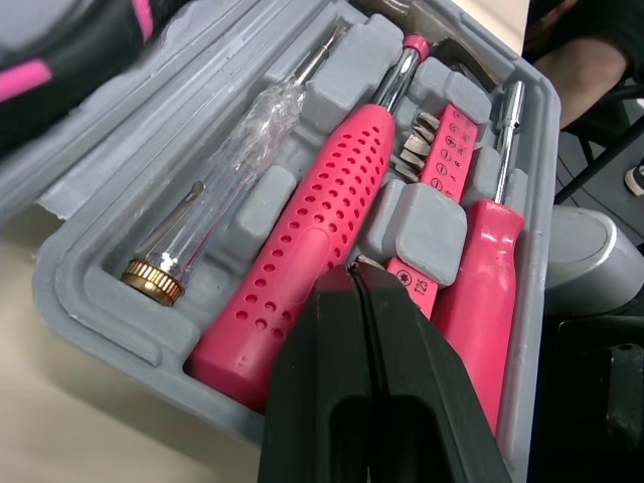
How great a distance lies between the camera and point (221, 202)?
10.3 centimetres

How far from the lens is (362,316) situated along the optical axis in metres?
0.073

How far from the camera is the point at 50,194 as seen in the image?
0.083 meters

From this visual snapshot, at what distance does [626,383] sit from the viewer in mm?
188

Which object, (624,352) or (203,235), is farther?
(624,352)

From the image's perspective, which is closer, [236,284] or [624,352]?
[236,284]

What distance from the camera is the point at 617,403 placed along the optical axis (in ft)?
0.610

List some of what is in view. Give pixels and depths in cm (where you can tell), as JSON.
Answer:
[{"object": "pink screwdriver", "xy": [483, 292], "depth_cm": 11.9}, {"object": "bit holder", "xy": [438, 171], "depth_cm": 13.6}, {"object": "pink hammer", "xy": [322, 222], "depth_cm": 10.6}, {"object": "clear tester screwdriver", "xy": [232, 181]}]

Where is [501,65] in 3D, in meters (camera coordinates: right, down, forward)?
(0.088, -0.085, 0.187)

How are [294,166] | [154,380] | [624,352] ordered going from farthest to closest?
[624,352] → [294,166] → [154,380]

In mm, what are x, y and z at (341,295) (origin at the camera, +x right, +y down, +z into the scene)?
(4, 11, 79)

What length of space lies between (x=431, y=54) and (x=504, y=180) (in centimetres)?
6.3

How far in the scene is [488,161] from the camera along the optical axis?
15.3 centimetres

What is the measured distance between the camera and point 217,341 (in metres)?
0.085

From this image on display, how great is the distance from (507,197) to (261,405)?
4.65 inches

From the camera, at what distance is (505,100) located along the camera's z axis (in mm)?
184

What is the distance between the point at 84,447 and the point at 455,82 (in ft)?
0.568

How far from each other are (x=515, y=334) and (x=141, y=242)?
0.106 meters
